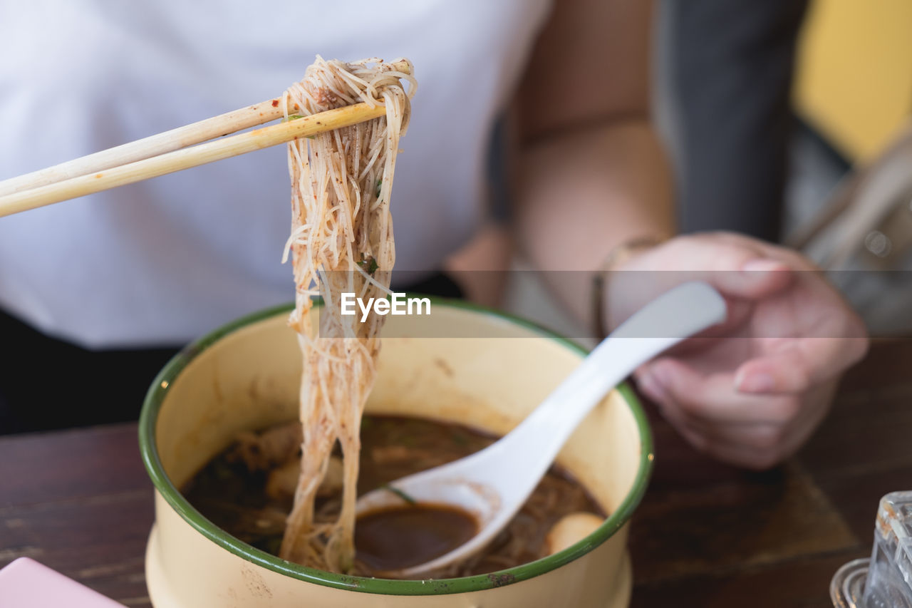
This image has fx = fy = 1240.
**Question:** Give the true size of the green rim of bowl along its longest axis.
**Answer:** 12.9 centimetres.

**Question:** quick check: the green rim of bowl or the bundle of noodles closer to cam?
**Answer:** The green rim of bowl.

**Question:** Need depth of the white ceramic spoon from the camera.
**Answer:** 39.5 centimetres.

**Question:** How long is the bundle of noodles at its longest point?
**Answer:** 14.4 centimetres.

